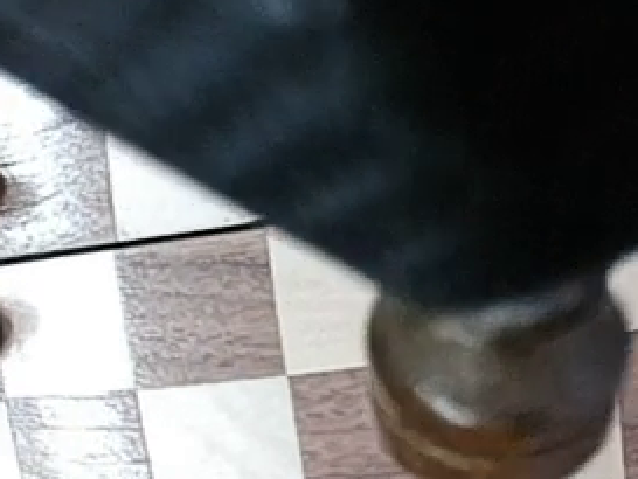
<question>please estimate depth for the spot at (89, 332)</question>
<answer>approximately 15.5 centimeters</answer>
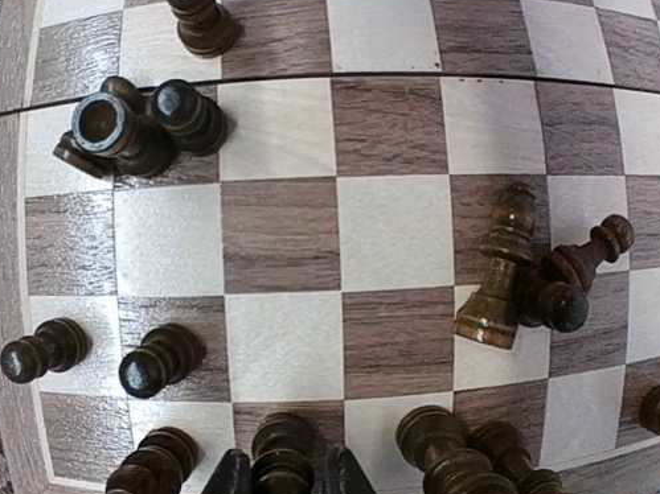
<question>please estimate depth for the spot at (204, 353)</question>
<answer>approximately 11.6 centimeters</answer>
